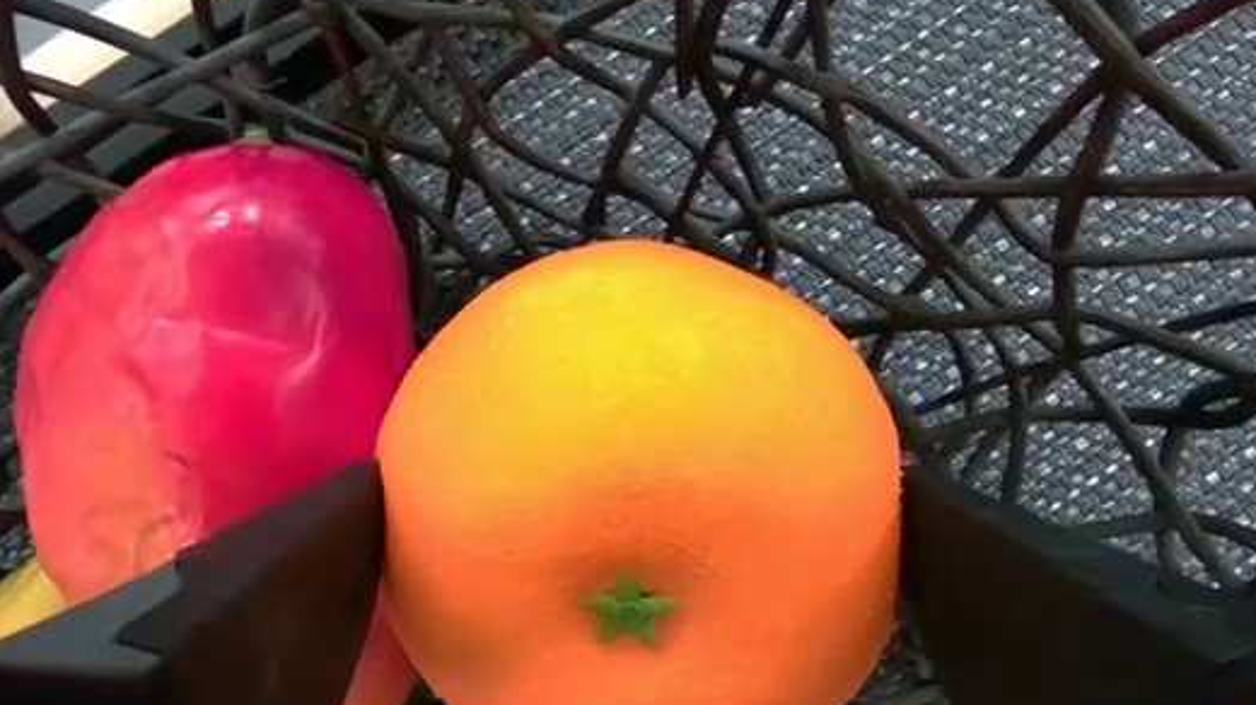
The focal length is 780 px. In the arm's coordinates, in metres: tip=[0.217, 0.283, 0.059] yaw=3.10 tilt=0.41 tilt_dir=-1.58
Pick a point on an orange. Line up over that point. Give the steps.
Orange: at (638, 505)
Where the gripper would land: (654, 502)
Gap right in the picture ≈ -0.003 m
Gap up in the picture ≈ 0.002 m
Picture right, in the arm's axes = (cos(yaw), sin(yaw)) = (cos(3.10), sin(3.10)) = (-0.999, 0.042)
Picture up, in the arm's axes = (-sin(yaw), cos(yaw)) = (-0.042, -0.999)
Move = gap right · picture right + gap up · picture up = -0.003 · (-0.999, 0.042) + 0.002 · (-0.042, -0.999) = (0.003, -0.002) m
Target = tip + move = (0.217, 0.283) + (0.003, -0.002) = (0.220, 0.281) m
Length of the move = √(0.003² + (-0.002)²) = 0.004 m
Lined up to begin with (within 0.02 m)? 0.004 < 0.02, so yes
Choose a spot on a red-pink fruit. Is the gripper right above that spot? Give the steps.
Red-pink fruit: at (216, 385)
Where the gripper would land: (654, 502)
Gap right in the picture ≈ -0.065 m
Gap up in the picture ≈ 0.016 m
Picture right, in the arm's axes = (cos(yaw), sin(yaw)) = (cos(3.10), sin(3.10)) = (-0.999, 0.042)
Picture up, in the arm's axes = (-sin(yaw), cos(yaw)) = (-0.042, -0.999)
Move = gap right · picture right + gap up · picture up = -0.065 · (-0.999, 0.042) + 0.016 · (-0.042, -0.999) = (0.064, -0.019) m
Target = tip + move = (0.217, 0.283) + (0.064, -0.019) = (0.281, 0.264) m
Length of the move = √(0.064² + (-0.019)²) = 0.067 m
Lined up (within 0.02 m)? 0.067 ≥ 0.02, so no
